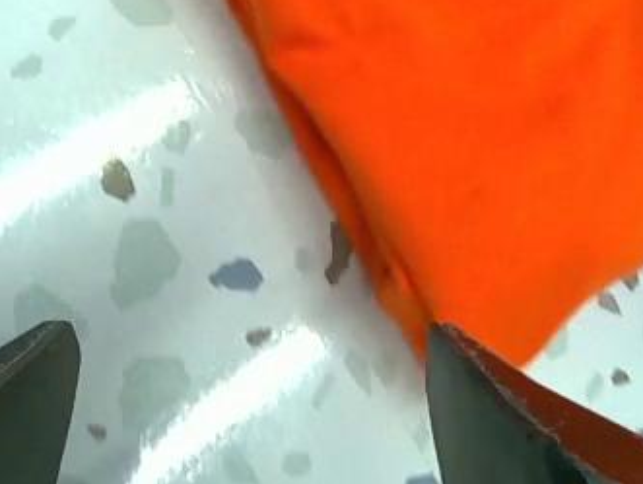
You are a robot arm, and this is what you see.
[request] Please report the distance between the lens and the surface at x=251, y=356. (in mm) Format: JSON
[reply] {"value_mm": 211}
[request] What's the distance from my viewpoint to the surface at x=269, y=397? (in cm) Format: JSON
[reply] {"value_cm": 21.3}
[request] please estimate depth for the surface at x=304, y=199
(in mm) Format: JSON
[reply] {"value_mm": 224}
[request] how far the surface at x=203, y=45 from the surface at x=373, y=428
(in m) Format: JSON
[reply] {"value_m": 0.123}
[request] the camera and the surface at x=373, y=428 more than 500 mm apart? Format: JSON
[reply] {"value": false}
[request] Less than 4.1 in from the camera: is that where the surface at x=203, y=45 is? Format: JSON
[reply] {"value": false}
